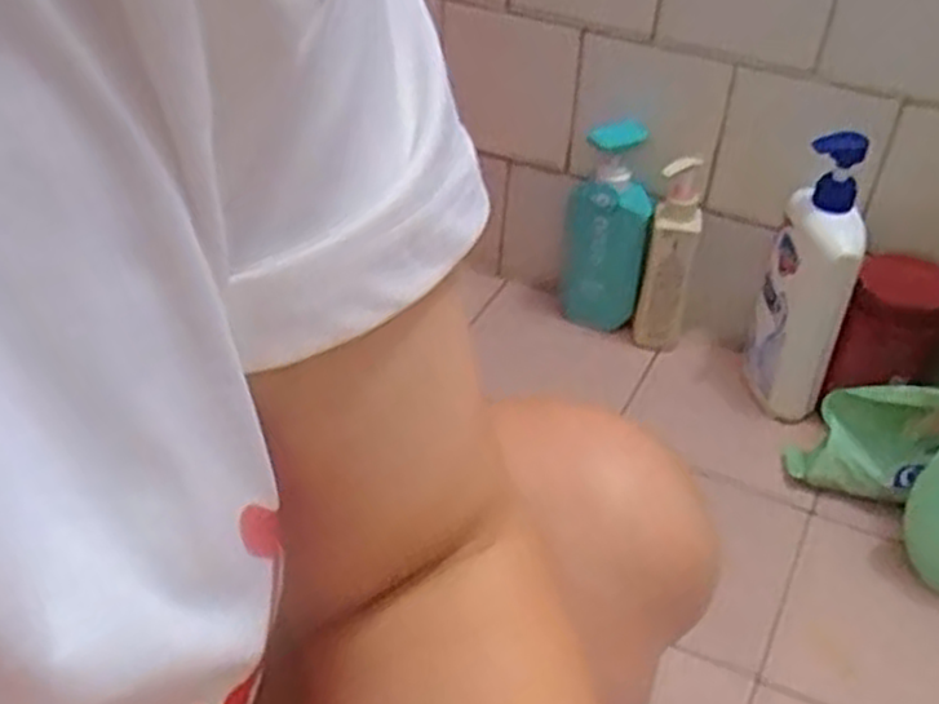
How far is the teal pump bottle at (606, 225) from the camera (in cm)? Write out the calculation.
Edge pixels: (627, 118), (588, 327)
Physical span ~ 21.3 cm
Apparent span = sqrt((627 - 588)**2 + (327 - 118)**2) = 213 px
Focal length ~ 950 px
Distance = focal length * physical span / apparent span = 950 * 21.3 / 213 = 95.0 cm
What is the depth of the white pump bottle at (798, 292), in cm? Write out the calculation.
Edge pixels: (857, 131), (766, 411)
Physical span ~ 26.3 cm
Apparent span = sqrt((857 - 766)**2 + (411 - 131)**2) = 294 px
Distance = focal length * physical span / apparent span = 950 * 26.3 / 294 = 85.0 cm
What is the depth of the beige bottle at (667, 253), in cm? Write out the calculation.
Edge pixels: (691, 156), (653, 350)
Physical span ~ 18.9 cm
Apparent span = sqrt((691 - 653)**2 + (350 - 156)**2) = 198 px
Distance = focal length * physical span / apparent span = 950 * 18.9 / 198 = 90.7 cm
